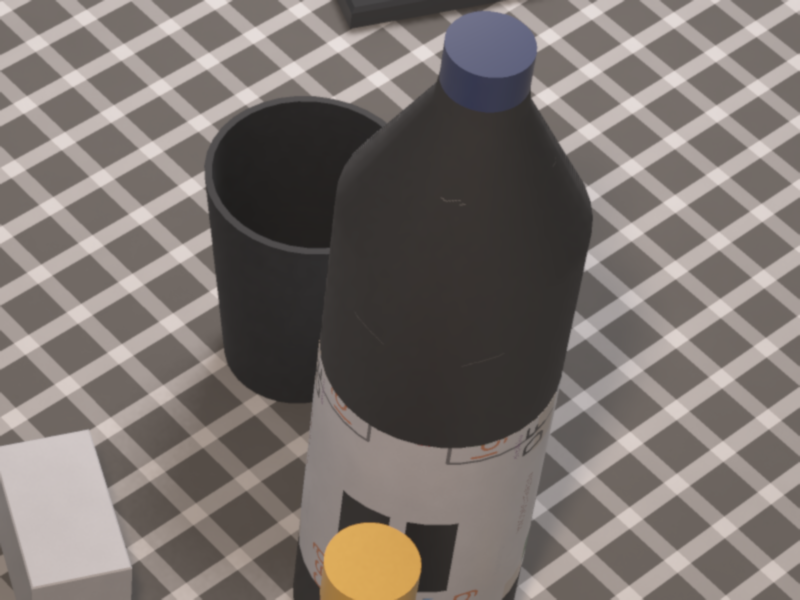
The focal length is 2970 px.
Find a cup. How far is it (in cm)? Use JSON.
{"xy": [287, 204], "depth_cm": 124.0}
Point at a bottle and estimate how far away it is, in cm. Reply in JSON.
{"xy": [447, 322], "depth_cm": 98.7}
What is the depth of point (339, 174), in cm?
122.7
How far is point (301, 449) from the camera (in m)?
1.23
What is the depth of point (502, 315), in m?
0.99
